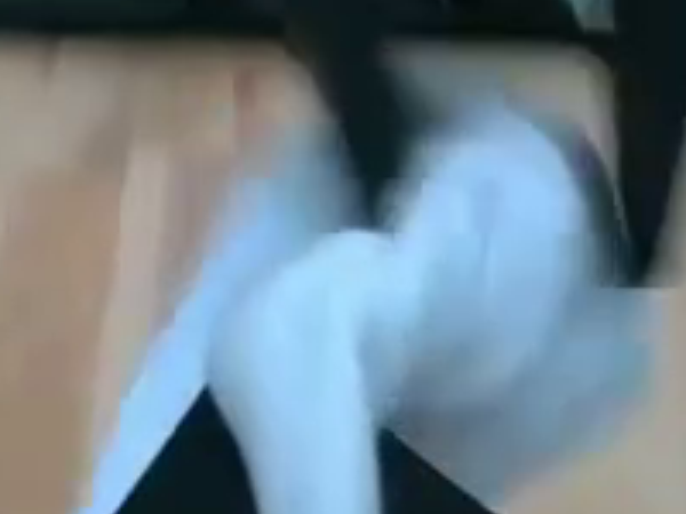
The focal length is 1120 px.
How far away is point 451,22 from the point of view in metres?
0.57

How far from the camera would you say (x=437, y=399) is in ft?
0.41

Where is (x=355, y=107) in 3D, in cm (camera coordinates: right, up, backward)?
(0.1, 1.6, -12.4)

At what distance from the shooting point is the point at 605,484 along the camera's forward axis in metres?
0.35

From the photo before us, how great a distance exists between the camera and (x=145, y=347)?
376mm

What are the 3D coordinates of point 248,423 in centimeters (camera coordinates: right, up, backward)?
(-0.8, -1.3, -8.9)

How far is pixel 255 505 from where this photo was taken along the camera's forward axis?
3.15 inches

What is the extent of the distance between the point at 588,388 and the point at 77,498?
215 millimetres

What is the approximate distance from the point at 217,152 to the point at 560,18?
0.635 feet

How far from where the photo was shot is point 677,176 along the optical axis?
139mm

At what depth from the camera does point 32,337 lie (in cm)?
37.2

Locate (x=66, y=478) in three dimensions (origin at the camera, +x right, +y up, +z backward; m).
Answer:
(-0.083, -0.066, -0.326)

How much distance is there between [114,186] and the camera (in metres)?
0.45

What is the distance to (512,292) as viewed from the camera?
0.426ft
